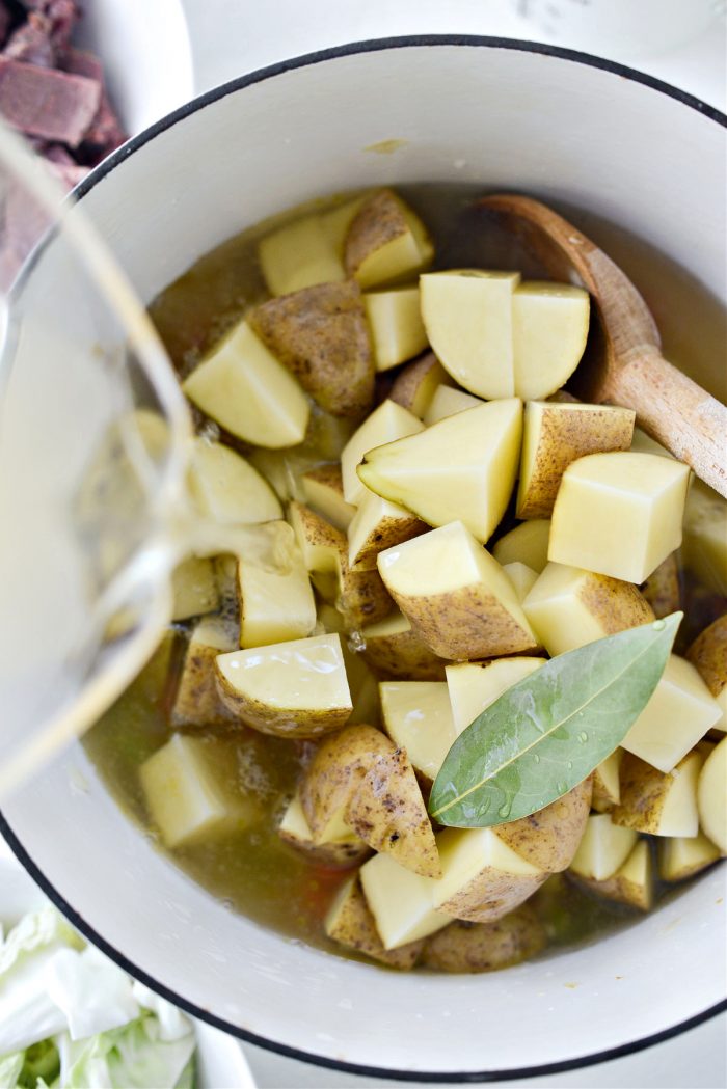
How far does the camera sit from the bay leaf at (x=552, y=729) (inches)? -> approx. 14.9 in
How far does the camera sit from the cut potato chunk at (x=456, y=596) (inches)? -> approx. 14.8 in
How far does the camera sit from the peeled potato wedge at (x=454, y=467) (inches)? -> approx. 15.2 in
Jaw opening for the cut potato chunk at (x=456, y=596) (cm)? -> approx. 2.6 cm
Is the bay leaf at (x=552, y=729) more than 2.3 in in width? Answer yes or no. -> no
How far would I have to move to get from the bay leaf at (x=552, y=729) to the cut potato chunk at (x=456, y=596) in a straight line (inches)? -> approx. 1.6 in
